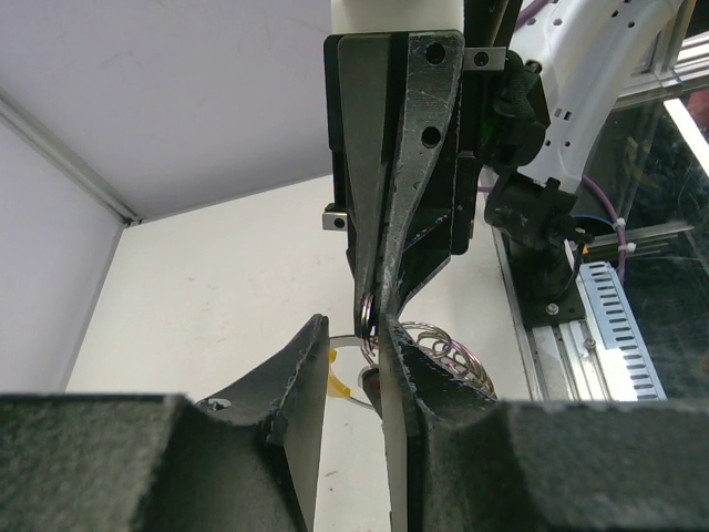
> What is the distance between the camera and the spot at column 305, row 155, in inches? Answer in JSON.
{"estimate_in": 32.0}
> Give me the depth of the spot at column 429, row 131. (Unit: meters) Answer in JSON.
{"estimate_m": 0.174}
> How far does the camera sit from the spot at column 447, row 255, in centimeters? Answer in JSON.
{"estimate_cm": 21.2}
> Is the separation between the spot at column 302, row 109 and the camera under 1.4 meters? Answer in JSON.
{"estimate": true}
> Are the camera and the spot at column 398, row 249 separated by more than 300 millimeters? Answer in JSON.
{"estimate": false}
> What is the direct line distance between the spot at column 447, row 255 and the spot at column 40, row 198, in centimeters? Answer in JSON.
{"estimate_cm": 81.9}
